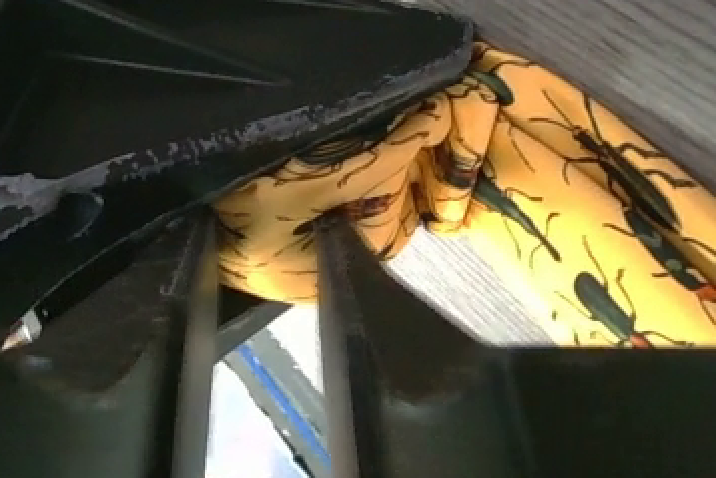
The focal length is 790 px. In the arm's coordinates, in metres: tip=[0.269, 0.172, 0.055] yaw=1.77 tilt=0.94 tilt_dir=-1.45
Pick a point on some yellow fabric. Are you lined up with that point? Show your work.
Yellow fabric: at (624, 254)
Spot straight below the gripper: (271, 226)
Error right in the image ≈ 0.047 m
Error up in the image ≈ 0.017 m, ignoring height (the point only appears below the landing spot because of the viewpoint)
Image right, in the arm's axes = (cos(yaw), sin(yaw)) = (cos(1.77), sin(1.77)) = (-0.198, 0.980)
Image up, in the arm's axes = (-sin(yaw), cos(yaw)) = (-0.980, -0.198)
Move = error right · image right + error up · image up = 0.047 · (-0.198, 0.980) + 0.017 · (-0.980, -0.198) = (-0.026, 0.043) m
Target = tip + move = (0.269, 0.172) + (-0.026, 0.043) = (0.243, 0.215) m
Length of the move = √((-0.026)² + 0.043²) = 0.050 m
Lined up (within 0.02 m)? 0.050 ≥ 0.02, so no
